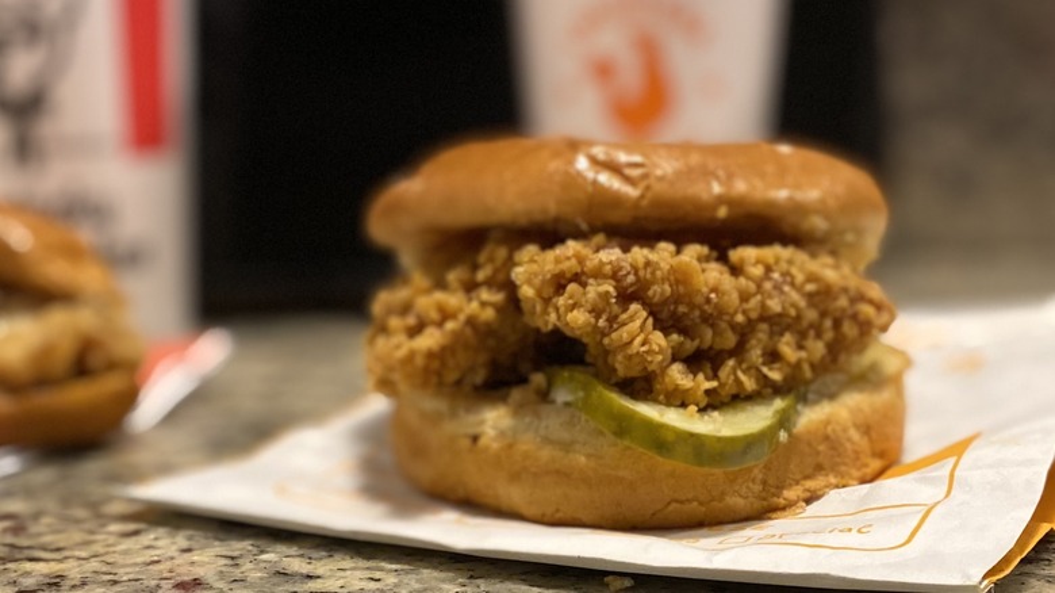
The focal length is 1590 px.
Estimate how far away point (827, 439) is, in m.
0.340
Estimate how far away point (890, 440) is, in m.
0.353
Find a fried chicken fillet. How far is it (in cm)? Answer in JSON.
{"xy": [630, 317], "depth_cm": 32.8}
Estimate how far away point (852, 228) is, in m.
0.355
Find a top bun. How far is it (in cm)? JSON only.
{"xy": [635, 195], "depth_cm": 33.5}
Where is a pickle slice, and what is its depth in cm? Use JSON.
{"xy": [681, 424], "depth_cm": 32.3}
